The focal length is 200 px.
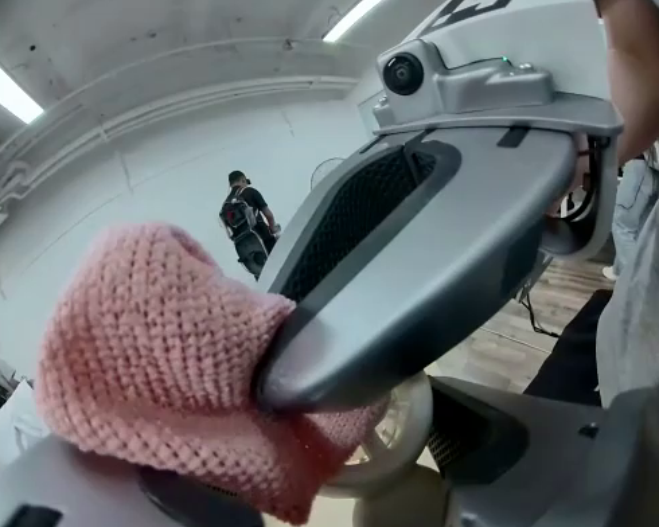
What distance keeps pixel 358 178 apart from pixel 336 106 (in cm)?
434.4

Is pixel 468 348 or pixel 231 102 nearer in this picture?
pixel 468 348

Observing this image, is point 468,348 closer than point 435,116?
No

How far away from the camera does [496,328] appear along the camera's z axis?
1.05 metres

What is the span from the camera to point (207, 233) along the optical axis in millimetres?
2534

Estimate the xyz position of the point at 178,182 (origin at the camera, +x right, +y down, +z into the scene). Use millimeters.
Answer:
(-1967, -1093, 2250)

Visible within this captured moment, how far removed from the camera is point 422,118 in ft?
0.29

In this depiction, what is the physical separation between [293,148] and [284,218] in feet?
3.78

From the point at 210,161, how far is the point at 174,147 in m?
0.54

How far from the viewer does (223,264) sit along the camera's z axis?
2685 millimetres

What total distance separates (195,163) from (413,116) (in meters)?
3.17

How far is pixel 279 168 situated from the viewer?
9.717 ft

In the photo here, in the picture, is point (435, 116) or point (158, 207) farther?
point (158, 207)

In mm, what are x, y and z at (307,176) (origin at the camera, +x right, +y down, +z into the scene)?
(-366, -1426, 3219)

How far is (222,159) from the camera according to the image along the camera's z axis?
8.258 feet

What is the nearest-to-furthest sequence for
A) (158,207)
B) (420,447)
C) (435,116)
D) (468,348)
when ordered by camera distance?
(420,447) < (435,116) < (468,348) < (158,207)

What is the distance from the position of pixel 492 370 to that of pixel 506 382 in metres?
0.10

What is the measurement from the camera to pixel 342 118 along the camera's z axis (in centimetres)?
341.2

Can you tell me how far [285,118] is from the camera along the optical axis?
2.90m

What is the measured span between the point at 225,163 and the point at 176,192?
30.03 inches

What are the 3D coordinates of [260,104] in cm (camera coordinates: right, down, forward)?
(-107.0, -247.2, 266.0)

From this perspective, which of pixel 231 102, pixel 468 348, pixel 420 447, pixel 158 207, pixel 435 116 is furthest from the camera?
pixel 231 102

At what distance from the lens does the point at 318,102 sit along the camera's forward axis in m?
3.13
